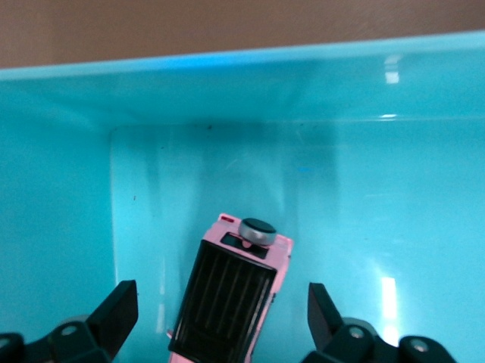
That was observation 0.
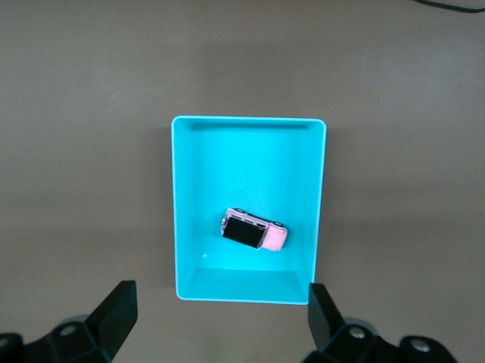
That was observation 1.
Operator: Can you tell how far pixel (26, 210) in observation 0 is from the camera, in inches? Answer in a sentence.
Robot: Along the camera's viewing axis, pixel (26, 210) in observation 0 is 6.2 in out.
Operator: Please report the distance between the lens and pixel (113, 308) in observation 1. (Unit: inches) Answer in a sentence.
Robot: Pixel (113, 308) in observation 1 sits 4.9 in from the camera.
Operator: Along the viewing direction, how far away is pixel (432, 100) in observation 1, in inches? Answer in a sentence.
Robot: Pixel (432, 100) in observation 1 appears at a camera distance of 20.2 in.
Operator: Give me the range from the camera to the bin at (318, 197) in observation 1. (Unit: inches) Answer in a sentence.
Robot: Judging by eye, the bin at (318, 197) in observation 1 is 18.3 in from the camera.
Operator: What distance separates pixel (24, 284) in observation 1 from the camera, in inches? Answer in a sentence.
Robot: From where the picture was taken, pixel (24, 284) in observation 1 is about 24.1 in away.
